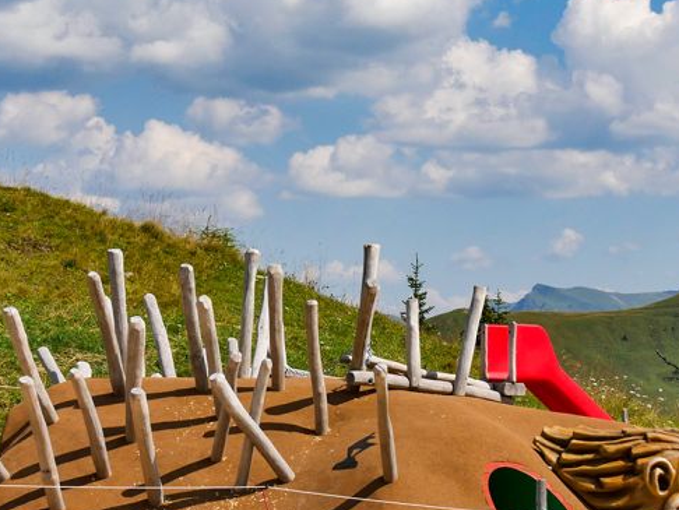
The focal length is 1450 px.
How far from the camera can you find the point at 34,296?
2463 cm

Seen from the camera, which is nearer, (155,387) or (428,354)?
(155,387)

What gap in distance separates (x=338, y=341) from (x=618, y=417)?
227 inches

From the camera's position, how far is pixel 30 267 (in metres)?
26.4

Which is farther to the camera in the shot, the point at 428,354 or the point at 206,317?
the point at 428,354

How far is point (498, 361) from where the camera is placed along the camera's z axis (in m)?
14.9

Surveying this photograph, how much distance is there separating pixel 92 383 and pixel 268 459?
3.47m

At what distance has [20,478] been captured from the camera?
1394cm

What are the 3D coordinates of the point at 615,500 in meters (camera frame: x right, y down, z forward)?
(2.41, 2.15, 12.58)

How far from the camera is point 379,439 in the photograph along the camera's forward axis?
41.1ft

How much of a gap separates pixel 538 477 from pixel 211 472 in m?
2.95

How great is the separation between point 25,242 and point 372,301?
1566 centimetres

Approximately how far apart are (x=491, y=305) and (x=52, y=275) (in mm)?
19002

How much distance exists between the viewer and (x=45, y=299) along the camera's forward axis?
2469 centimetres

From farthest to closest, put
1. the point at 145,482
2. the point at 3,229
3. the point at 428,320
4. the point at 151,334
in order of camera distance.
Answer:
the point at 428,320
the point at 3,229
the point at 151,334
the point at 145,482

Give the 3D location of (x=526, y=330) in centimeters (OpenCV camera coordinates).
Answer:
(196, 80, 1528)

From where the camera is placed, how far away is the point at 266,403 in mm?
13864

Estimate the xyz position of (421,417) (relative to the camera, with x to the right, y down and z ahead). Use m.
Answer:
(0.74, 1.48, 13.17)

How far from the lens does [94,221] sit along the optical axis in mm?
29966

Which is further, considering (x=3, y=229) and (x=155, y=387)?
(x=3, y=229)

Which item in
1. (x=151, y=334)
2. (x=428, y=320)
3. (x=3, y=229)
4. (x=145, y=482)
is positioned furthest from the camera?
(x=428, y=320)

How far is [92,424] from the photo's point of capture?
43.1 feet

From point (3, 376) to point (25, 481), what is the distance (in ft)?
22.9
